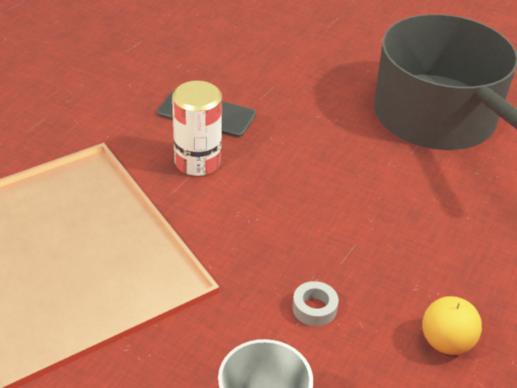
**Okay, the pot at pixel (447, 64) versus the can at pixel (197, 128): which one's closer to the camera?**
the can

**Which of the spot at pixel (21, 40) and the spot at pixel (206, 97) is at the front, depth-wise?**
the spot at pixel (206, 97)

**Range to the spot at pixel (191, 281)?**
1.01 meters

